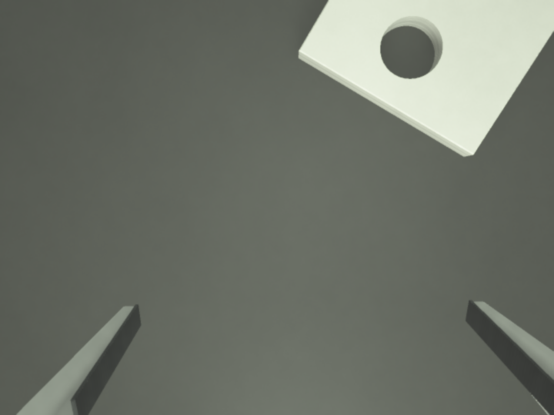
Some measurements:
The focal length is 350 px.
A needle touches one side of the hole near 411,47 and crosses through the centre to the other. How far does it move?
~27 millimeters.
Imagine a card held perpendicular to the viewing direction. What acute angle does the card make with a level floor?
~4°.
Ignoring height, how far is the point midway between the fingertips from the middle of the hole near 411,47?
~112 millimeters.
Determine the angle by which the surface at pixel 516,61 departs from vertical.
~90°.
